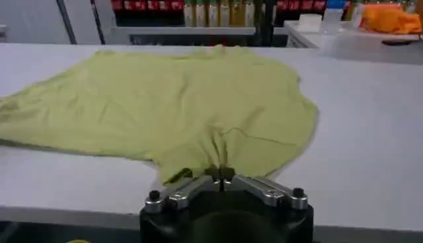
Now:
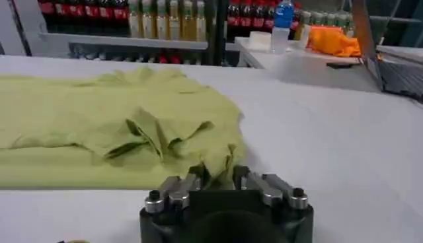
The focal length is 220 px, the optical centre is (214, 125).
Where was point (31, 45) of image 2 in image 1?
[105, 37]
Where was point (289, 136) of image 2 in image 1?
[350, 98]
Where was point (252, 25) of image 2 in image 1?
[300, 8]
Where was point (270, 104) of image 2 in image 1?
[330, 76]
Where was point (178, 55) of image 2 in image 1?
[227, 42]
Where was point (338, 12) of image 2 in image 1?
out of view
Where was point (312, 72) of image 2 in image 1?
[367, 50]
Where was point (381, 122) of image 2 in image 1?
out of view
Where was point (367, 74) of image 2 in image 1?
out of view
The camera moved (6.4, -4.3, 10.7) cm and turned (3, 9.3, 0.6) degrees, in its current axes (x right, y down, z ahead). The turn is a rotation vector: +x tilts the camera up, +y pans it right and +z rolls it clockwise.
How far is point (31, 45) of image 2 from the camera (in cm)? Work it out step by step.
Same point in image 1: (105, 37)
Lens distortion: small
Without the rotation = (105, 37) rotated by (-3, -9.3, -0.6) degrees = (58, 43)
Disparity in x = 58 - 31 = 27 px
Pixels from centre = 58 - 214 = -156 px
Depth = (focal length * move right - pixels from centre * move ahead) / disparity = (220 * 6.4 - (-156) * 10.7) / 27 = (1408 - (-1669.2)) / 27 = 3077.2 / 27 = 114.0 cm
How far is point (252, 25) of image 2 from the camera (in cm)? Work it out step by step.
Same point in image 1: (300, 8)
Lens distortion: small
Without the rotation = (300, 8) rotated by (-3, -9.3, -0.6) degrees = (258, 27)
Disparity in x = 258 - 252 = 6 px, too small to triangulate
Estimated depth ≈ 123.7 cm
